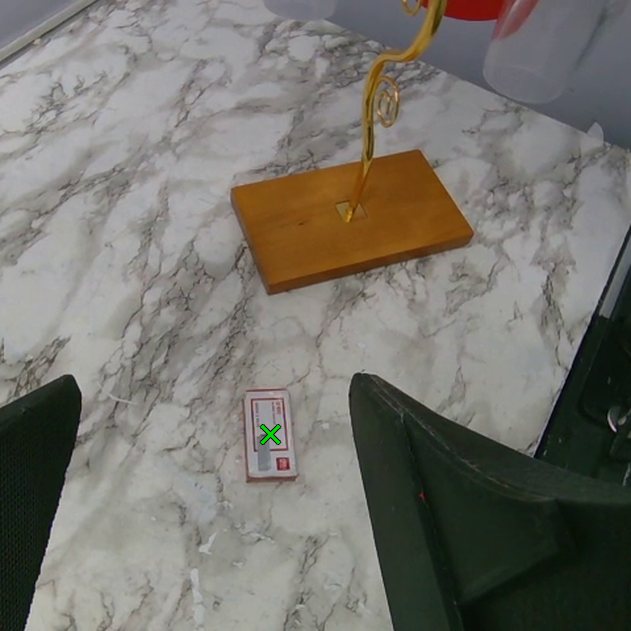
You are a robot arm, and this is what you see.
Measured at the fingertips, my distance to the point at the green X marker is 26.1cm.
